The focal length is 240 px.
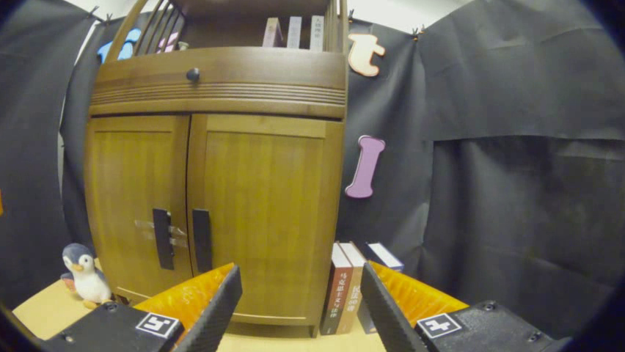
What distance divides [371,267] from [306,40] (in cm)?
77.6

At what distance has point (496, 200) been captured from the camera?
2.106ft

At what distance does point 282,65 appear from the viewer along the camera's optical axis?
38.4 centimetres

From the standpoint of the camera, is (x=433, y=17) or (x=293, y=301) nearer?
(x=293, y=301)

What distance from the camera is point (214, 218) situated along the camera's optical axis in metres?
0.399

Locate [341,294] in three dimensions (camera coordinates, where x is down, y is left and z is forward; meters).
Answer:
(0.311, -0.070, 0.478)

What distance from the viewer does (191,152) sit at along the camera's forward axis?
37.9 cm

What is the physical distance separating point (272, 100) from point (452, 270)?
0.993m

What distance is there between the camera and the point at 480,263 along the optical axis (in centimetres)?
65.6

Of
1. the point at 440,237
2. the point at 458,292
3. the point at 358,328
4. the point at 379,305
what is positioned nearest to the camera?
the point at 379,305

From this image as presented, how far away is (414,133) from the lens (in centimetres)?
105.1

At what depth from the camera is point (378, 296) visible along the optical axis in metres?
0.111

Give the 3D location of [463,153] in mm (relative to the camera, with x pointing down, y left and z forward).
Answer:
(-105, -634, 827)

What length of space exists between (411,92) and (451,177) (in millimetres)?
517

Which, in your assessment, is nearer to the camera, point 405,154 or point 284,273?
point 284,273

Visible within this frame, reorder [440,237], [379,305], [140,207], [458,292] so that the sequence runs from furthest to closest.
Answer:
1. [440,237]
2. [458,292]
3. [140,207]
4. [379,305]

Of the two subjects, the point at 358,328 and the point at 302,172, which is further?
the point at 358,328

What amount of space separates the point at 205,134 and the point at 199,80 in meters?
0.120

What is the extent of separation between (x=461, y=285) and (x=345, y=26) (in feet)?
3.519

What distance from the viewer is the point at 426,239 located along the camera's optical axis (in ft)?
3.348

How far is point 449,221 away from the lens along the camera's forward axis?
2.908 ft

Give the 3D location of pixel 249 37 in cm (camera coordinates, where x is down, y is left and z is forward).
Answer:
(-57.7, 22.2, 69.2)

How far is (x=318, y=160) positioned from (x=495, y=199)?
70.3cm
